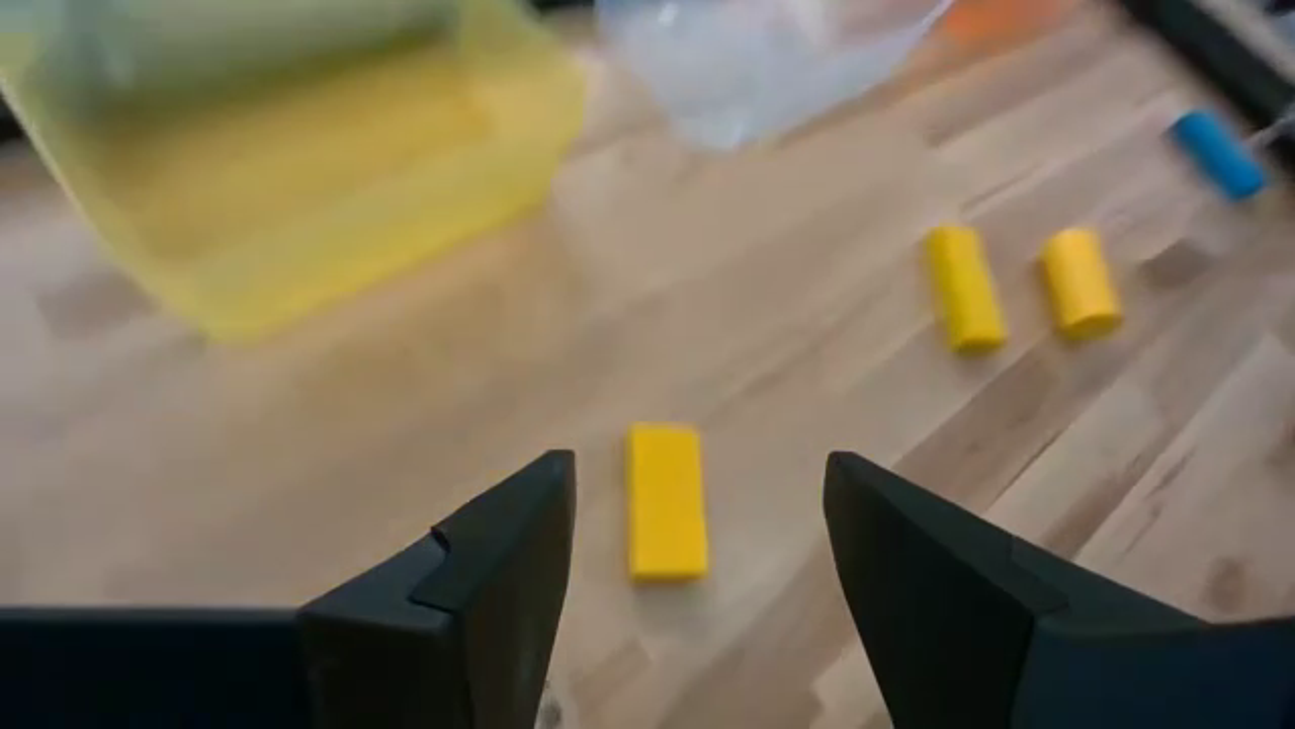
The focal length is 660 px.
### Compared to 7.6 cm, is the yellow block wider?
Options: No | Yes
No

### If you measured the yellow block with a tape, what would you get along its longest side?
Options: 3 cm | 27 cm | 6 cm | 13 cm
6 cm

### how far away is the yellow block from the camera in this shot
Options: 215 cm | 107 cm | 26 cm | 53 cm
26 cm

